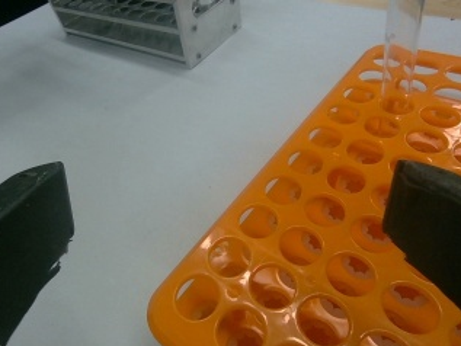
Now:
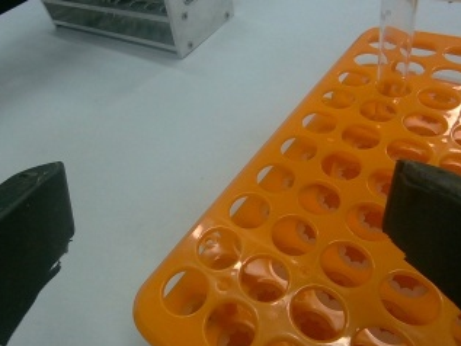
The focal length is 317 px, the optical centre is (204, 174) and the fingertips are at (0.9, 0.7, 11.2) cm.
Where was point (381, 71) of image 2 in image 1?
[385, 88]
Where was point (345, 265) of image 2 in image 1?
[349, 275]
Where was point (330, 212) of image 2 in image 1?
[335, 225]
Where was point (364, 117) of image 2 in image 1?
[368, 132]
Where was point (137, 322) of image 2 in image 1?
[151, 325]
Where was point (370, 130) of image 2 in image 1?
[373, 145]
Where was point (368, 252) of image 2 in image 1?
[371, 263]
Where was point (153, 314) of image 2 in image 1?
[166, 319]
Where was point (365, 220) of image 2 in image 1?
[368, 232]
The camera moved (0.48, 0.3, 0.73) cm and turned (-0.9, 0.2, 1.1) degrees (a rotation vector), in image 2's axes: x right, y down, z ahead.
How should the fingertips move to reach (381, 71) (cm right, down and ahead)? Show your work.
Same point in image 1: (385, 88)
Lens distortion: small
Corrected for the turn = (385, 88) rotated by (0.9, -0.2, -1.1) degrees = (383, 79)
Shift in y = 79 − 71 = 8 px, too small to triangulate
Depth ≈ 17.3 cm
Right of the camera ≈ 9.8 cm
Down from the camera ≈ -5.7 cm
From the fingertips = (right, down, depth) − fingertips = (9.8, -5.7, 17.3) − (0.9, 0.7, 11.2) = (8.9, -6.4, 6.1) cm
Is that point where the fingertips would close? no
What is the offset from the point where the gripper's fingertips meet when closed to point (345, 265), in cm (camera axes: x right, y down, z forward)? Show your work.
Same point in image 1: (349, 275)
Lens distortion: small
Corrected for the turn = (349, 275) rotated by (0.9, -0.2, -1.1) degrees = (349, 267)
Shift in x = 349 − 345 = 4 px, too small to triangulate
Depth ≈ 12.4 cm
Right of the camera = (x − centre x) × depth / focal length = (345 − 204) × 12.4 / 317 = 5.5 cm
Down from the camera = (y − centre y) × depth / focal length = (265 − 174) × 12.4 / 317 = 3.6 cm
From the fingertips = (right, down, depth) − fingertips = (5.5, 3.6, 12.4) − (0.9, 0.7, 11.2) = (4.6, 2.9, 1.2) cm
Is that point where the fingertips would close? no
